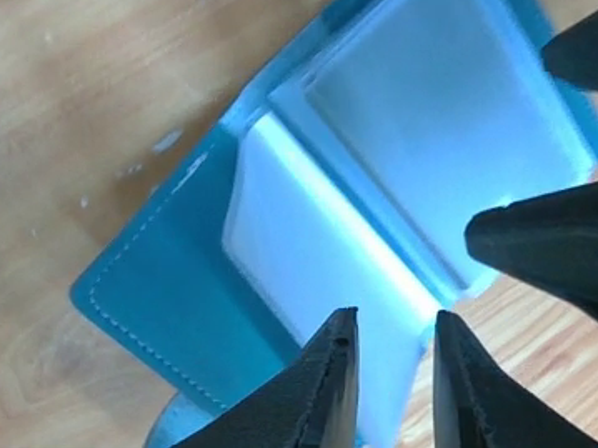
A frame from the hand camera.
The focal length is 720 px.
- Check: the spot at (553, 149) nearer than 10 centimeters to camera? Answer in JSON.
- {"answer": false}
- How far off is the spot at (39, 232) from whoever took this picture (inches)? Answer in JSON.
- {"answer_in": 7.7}
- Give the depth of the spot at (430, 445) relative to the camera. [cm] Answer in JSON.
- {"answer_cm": 26.3}
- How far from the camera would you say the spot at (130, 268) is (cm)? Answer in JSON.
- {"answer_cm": 20.3}
